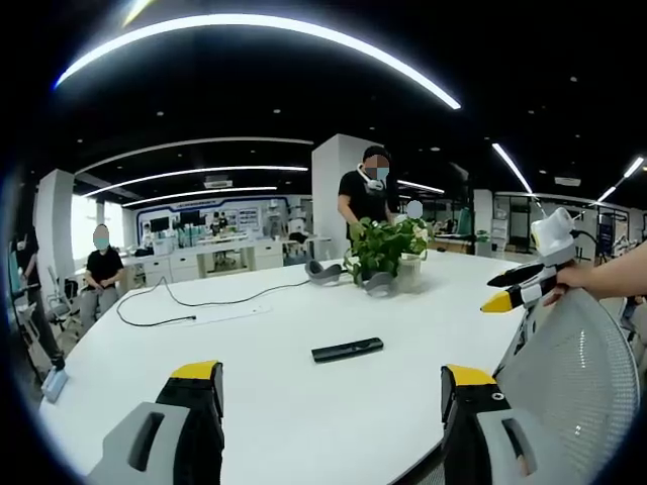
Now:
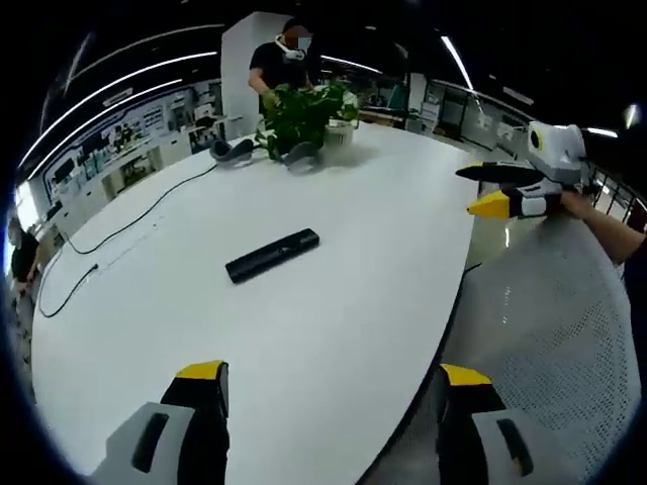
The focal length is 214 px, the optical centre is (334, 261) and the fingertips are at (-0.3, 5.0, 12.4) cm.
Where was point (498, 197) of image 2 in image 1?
[502, 294]
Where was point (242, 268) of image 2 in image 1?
[323, 354]
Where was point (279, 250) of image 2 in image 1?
[352, 348]
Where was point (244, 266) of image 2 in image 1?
[325, 353]
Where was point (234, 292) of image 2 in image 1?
[313, 368]
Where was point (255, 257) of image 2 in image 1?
[334, 349]
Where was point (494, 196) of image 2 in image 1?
[499, 294]
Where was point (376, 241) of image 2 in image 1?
[427, 350]
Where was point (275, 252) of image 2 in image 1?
[349, 348]
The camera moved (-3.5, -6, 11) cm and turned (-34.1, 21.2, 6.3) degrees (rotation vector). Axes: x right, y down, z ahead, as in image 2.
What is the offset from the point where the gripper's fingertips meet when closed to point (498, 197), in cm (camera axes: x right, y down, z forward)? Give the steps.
Same point in image 1: (502, 294)
Lens distortion: significant, but it mostly cancels in the depth
Corrected for the turn = (502, 294) rotated by (34.1, -21.2, -6.3) degrees = (404, 151)
Shift in x = 404 - 498 = -94 px
Pixels from centre = 404 - 334 = 70 px
Depth = (focal length * move right - pixels from centre * move ahead) / shift = (214 * (-3.5) - 70 * 11) / (-94) = (-749 - 770) / (-94) = -1519 / (-94) = 16.2 cm
Right of the camera: about 16.6 cm
Down from the camera: about -6.5 cm
Offset = (right, down, depth) - fingertips = (16.6, -6.5, 16.2) - (-0.3, 5.0, 12.4) = (16.9, -11.5, 3.8) cm
If I closed now, would that point be between the fingertips? no
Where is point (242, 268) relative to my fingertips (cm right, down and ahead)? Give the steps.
Same point in image 1: (323, 354)
Lens distortion: too large to triangulate
Estimated depth: about 28.0 cm
Right of the camera: about -13.0 cm
Down from the camera: about 0.9 cm
Offset = (right, down, depth) - fingertips = (-13.0, 0.9, 28.0) - (-0.3, 5.0, 12.4) = (-12.7, -4.1, 15.6) cm
If I closed now, would that point be between the fingertips? no
